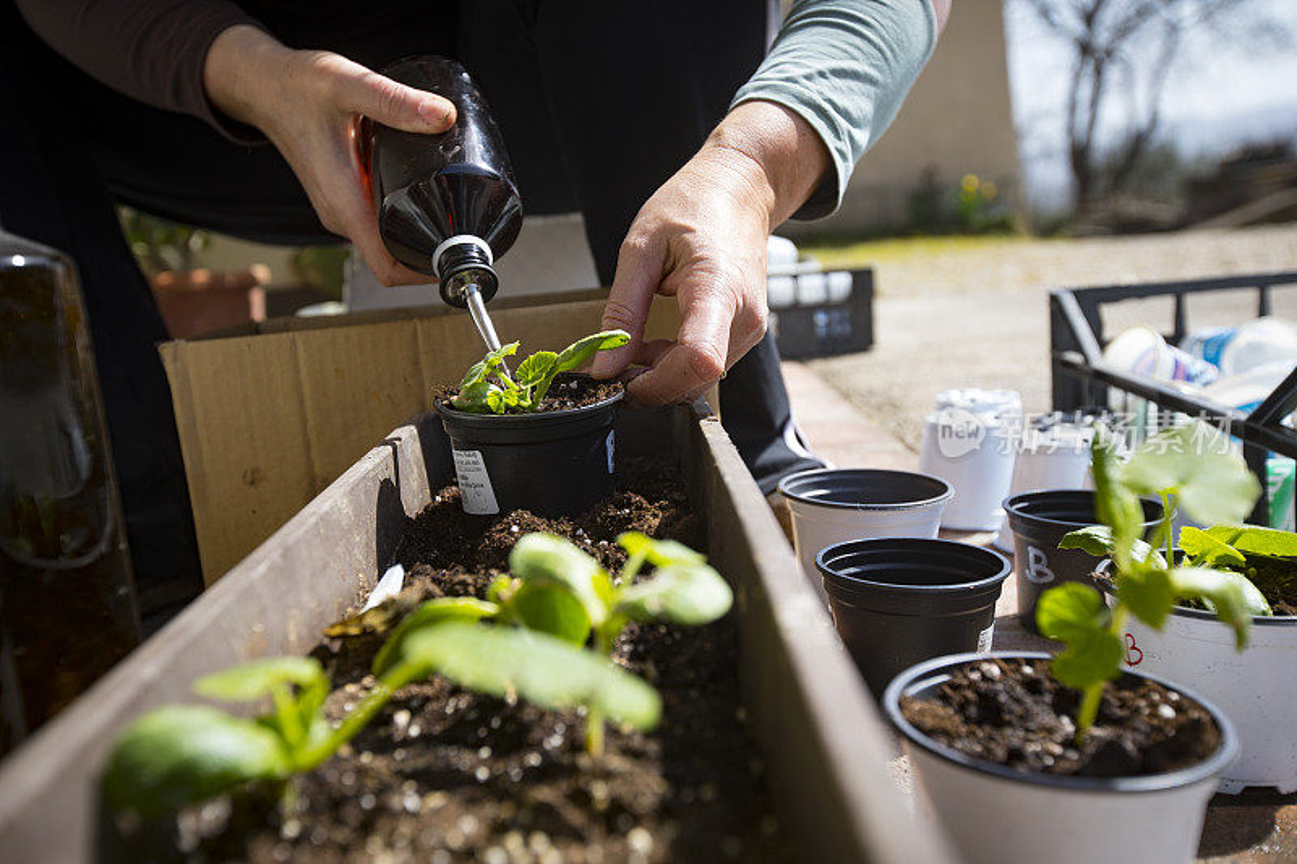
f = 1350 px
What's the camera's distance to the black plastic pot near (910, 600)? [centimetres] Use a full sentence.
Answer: From the viewpoint of this photo, the black plastic pot near (910, 600) is 68.1 centimetres away.
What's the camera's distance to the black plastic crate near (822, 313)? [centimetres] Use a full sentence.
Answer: From the viewpoint of this photo, the black plastic crate near (822, 313) is 227.9 centimetres away.
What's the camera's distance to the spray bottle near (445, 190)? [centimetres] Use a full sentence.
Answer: From the viewpoint of this photo, the spray bottle near (445, 190) is 81.6 centimetres away.
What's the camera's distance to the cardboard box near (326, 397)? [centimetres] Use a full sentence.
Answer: From the viewpoint of this photo, the cardboard box near (326, 397) is 91.9 centimetres away.
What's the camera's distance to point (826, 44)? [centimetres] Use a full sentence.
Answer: From the viewpoint of this photo, point (826, 44) is 93.8 centimetres away.
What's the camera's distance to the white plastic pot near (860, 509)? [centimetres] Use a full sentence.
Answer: From the viewpoint of this photo, the white plastic pot near (860, 509) is 80.6 centimetres away.
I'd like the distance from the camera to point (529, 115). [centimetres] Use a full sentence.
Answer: From the lens, point (529, 115) is about 124.3 centimetres away.
